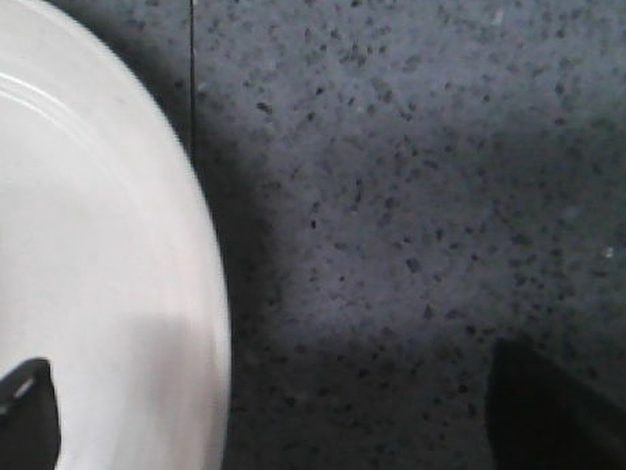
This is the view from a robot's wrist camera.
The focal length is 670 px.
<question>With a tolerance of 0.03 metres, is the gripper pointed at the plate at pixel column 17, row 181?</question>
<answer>no</answer>
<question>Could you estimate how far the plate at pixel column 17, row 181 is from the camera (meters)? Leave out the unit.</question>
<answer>0.173</answer>
